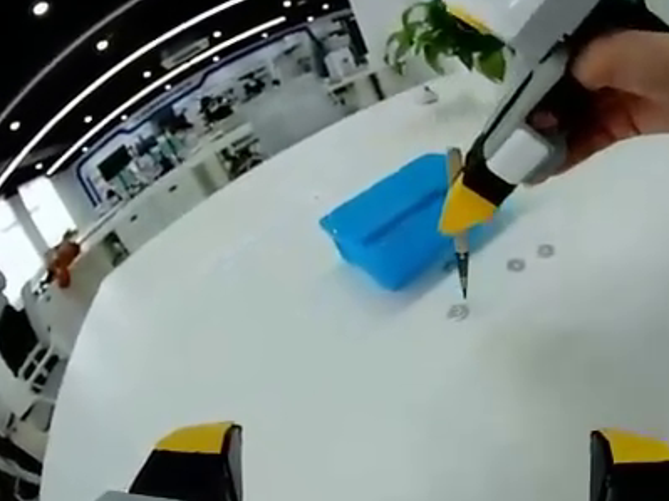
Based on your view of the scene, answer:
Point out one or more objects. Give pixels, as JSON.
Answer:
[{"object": "tweezers", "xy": [461, 263]}]

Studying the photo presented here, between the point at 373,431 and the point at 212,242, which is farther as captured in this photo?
the point at 212,242

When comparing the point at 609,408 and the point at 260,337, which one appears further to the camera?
the point at 260,337

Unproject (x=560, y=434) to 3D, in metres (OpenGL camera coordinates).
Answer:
(0.122, -0.107, -0.150)

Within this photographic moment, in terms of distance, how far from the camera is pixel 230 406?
0.983ft

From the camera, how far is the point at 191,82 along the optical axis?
4536mm

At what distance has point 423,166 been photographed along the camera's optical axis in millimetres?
419

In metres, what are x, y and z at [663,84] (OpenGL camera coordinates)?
(0.143, 0.080, -0.095)

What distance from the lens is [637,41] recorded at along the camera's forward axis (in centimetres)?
9.4

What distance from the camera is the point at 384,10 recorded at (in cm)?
263.5

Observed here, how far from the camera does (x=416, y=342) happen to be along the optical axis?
0.859 feet

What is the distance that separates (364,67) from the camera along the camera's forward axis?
3066mm

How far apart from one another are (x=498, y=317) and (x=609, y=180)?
23.1cm

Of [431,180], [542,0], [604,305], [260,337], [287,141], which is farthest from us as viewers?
[287,141]

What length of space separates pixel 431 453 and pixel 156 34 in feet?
16.39

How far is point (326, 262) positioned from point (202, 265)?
304 millimetres

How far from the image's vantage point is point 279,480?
0.21 metres

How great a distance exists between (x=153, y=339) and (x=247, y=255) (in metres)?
0.20
